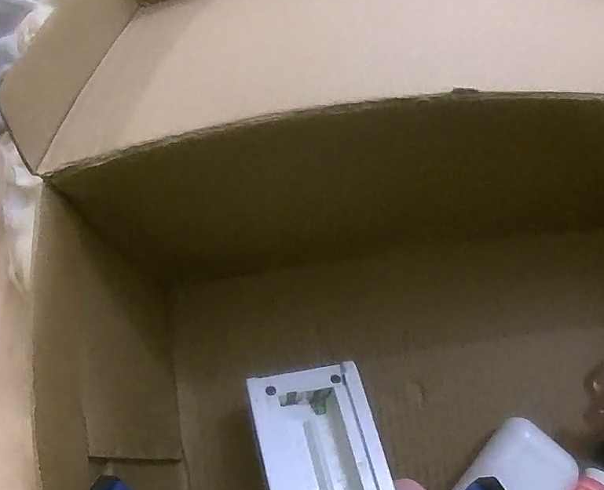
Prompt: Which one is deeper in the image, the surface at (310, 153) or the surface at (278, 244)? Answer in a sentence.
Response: Comparing the surface at (310, 153) and the surface at (278, 244), the more distant object is the surface at (278, 244).

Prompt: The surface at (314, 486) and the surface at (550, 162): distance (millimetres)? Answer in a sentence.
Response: distance from the surface at (314, 486) to the surface at (550, 162) is roughly 141 mm

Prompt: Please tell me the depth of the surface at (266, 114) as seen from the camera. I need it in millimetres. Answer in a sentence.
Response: Measured from the camera, the surface at (266, 114) is 126 mm away.

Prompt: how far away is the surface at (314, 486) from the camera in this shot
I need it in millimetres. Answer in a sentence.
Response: The photo places the surface at (314, 486) at a depth of 151 mm.

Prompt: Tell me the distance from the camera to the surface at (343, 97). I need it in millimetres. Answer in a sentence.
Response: The z-distance from the camera to the surface at (343, 97) is 126 mm.

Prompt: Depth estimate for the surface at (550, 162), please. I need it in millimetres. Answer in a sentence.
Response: The range from the camera to the surface at (550, 162) is 154 mm.

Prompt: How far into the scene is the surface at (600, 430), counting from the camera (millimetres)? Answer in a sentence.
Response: The surface at (600, 430) is at a depth of 175 mm.

